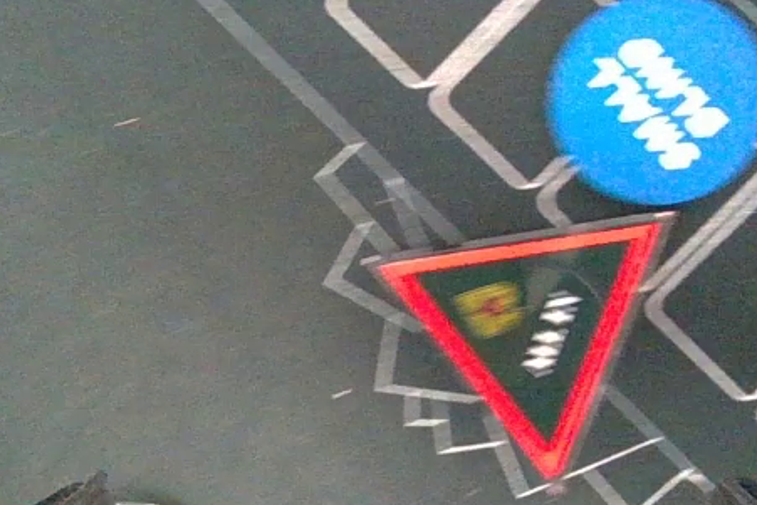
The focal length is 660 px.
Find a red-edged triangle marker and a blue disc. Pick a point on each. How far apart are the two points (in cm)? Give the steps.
Red-edged triangle marker: pixel (527, 311), depth ≈ 14.7 cm
Blue disc: pixel (658, 99), depth ≈ 15.0 cm
Difference across the image ≈ 5.7 cm
Depth difference = 15.0 - 14.7 = 0.3 cm
Straight-line distance = √(difference across the image² + depth difference²) = √(5.7² + 0.3²) = 5.7 cm
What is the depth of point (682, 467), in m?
0.153
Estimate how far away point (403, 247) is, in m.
0.160
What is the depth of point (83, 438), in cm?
16.9
